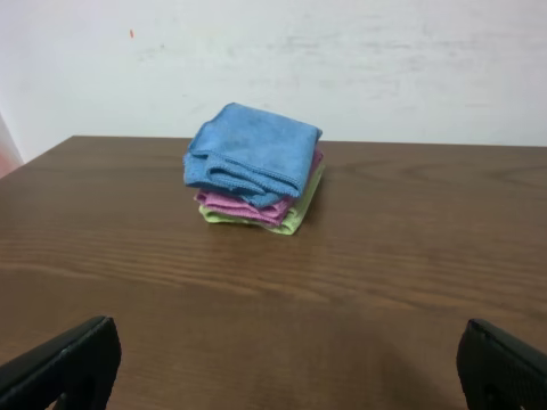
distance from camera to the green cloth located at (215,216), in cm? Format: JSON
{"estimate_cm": 42.6}
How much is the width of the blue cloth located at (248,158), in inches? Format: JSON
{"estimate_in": 5.0}
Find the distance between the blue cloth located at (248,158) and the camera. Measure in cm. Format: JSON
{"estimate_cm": 37.5}
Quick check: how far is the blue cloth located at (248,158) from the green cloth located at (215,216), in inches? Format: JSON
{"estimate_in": 3.5}
